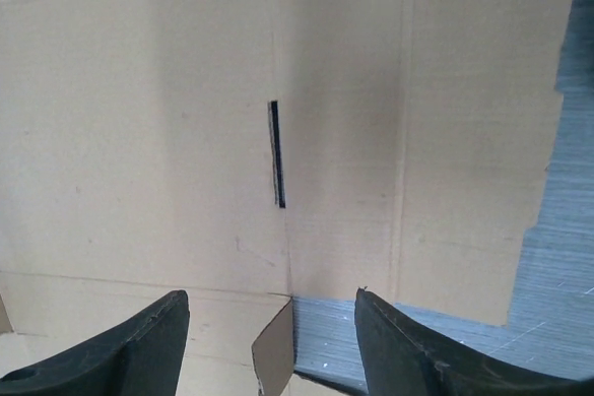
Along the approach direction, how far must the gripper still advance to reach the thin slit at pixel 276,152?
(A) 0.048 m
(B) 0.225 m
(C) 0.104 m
C
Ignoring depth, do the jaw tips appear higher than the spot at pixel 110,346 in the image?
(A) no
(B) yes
B
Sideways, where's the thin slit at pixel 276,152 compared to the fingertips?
right: 0.004 m
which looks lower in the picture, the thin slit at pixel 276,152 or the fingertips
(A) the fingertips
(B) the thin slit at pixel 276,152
A
